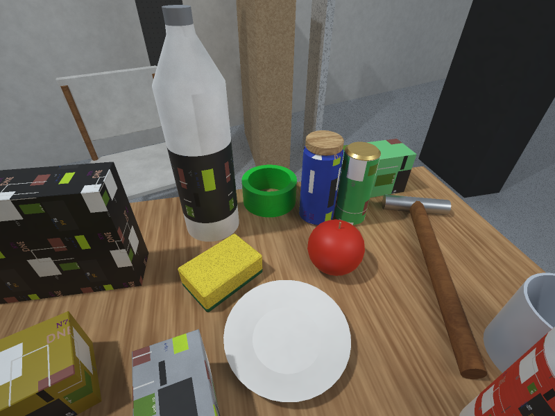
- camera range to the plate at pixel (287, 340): 35.4 centimetres.
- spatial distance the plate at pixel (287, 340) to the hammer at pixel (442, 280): 21.9 centimetres.
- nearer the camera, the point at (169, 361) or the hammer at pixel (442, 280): The point at (169, 361).
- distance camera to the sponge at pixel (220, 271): 39.2 centimetres.
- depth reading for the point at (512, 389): 22.3 centimetres.
